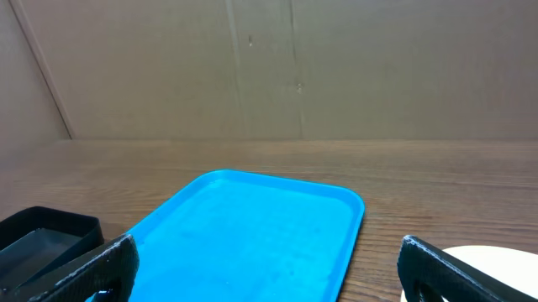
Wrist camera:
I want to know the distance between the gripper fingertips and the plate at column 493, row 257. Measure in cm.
28.8 cm
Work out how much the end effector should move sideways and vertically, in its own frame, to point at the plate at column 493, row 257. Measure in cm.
22.1 cm right and 13.5 cm down
